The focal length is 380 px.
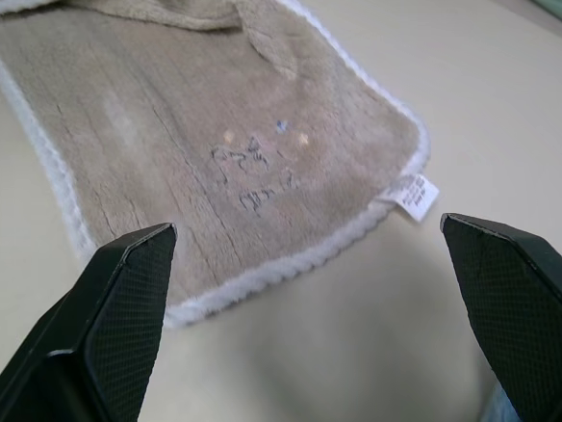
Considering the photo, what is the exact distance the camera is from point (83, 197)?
0.167 m

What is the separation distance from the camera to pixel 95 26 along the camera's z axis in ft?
0.804

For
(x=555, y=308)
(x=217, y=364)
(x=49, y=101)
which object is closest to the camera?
(x=555, y=308)

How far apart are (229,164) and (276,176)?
0.024 m

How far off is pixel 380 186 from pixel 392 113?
0.062 meters

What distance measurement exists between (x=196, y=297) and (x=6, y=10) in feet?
0.765

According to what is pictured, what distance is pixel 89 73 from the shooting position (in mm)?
217

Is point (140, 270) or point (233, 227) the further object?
point (233, 227)

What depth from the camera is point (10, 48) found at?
8.71 inches

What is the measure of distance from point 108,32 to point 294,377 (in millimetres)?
238

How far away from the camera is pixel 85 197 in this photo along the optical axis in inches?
6.56

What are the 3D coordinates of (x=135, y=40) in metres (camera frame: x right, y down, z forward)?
(-0.095, -0.110, 0.243)

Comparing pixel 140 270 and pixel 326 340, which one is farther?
pixel 326 340

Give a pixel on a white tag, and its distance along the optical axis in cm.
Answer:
(415, 195), 19.2 cm

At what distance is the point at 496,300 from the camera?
79mm

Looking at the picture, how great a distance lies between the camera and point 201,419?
123mm

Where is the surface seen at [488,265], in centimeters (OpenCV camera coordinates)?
(4.5, 1.2, 8.2)

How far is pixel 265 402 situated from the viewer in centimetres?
12.9
